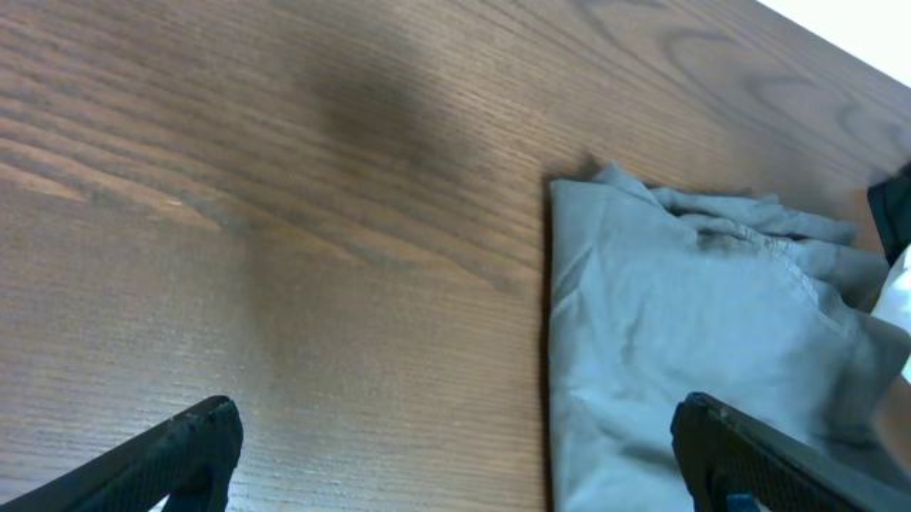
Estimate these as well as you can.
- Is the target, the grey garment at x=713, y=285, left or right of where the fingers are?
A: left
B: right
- B
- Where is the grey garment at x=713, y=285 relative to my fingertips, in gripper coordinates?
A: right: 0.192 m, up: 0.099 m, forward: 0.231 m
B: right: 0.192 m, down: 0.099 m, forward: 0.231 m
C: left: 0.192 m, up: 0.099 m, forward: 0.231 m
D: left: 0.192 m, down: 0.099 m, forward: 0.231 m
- B
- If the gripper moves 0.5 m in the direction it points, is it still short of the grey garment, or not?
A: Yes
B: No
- B
